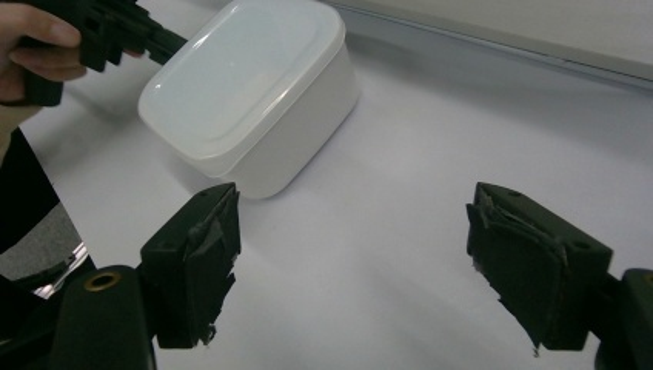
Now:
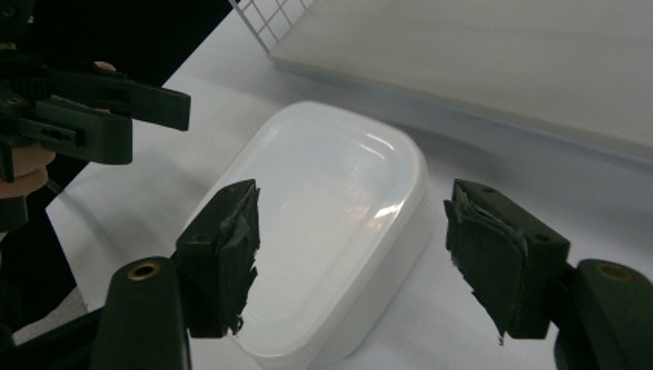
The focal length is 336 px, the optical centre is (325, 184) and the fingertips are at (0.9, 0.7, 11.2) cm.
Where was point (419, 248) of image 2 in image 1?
[345, 112]
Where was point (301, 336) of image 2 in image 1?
[231, 142]
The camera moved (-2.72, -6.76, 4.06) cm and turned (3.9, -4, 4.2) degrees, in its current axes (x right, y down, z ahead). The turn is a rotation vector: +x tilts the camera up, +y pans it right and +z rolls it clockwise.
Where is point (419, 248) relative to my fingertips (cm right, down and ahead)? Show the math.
In image 1: (345, 112)
Lens distortion: small
With the camera's turn undone = (345, 112) rotated by (-3.9, 4, -4.2) degrees = (364, 133)
Shift in y = 133 - 248 = -115 px
Pixels from centre = 133 - 184 = -51 px
Depth = (focal length × move down - pixels from centre × move ahead) / shift = (336 × (-6.76) - (-51) × 4.06) / (-115) = (-2271.36 - (-207.06)) / (-115) = -2064.3 / (-115) = 18.0 cm
Right of the camera = (x - centre x) × depth / focal length = (419 - 325) × 18.0 / 336 = 5.0 cm
Down from the camera = (y - centre y) × depth / focal length = (248 - 184) × 18.0 / 336 = 3.4 cm
Offset = (right, down, depth) - fingertips = (5.0, 3.4, 18.0) - (0.9, 0.7, 11.2) = (4.1, 2.7, 6.8) cm
Would the fingertips close on that exact spot? no
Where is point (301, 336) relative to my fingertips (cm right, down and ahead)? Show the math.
In image 1: (231, 142)
Lens distortion: small
With the camera's turn undone = (231, 142) rotated by (-3.9, 4, -4.2) degrees = (254, 172)
Shift in y = 172 - 336 = -164 px
Pixels from centre = 172 - 184 = -12 px
Depth = (focal length × move down - pixels from centre × move ahead) / shift = (336 × (-6.76) - (-12) × 4.06) / (-164) = (-2271.36 - (-48.72)) / (-164) = -2222.64 / (-164) = 13.6 cm
Right of the camera = (x - centre x) × depth / focal length = (301 - 325) × 13.6 / 336 = -1.0 cm
Down from the camera = (y - centre y) × depth / focal length = (336 - 184) × 13.6 / 336 = 6.2 cm
Offset = (right, down, depth) - fingertips = (-1.0, 6.2, 13.6) - (0.9, 0.7, 11.2) = (-1.9, 5.5, 2.4) cm
Would the fingertips close on that exact spot? no
